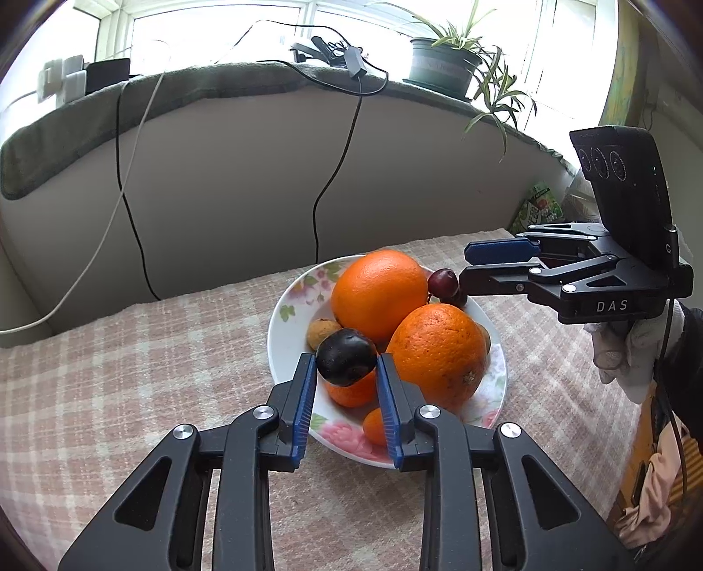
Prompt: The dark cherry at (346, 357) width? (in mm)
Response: Approximately 26 mm.

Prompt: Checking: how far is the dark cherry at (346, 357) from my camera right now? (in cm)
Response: Approximately 11.3 cm.

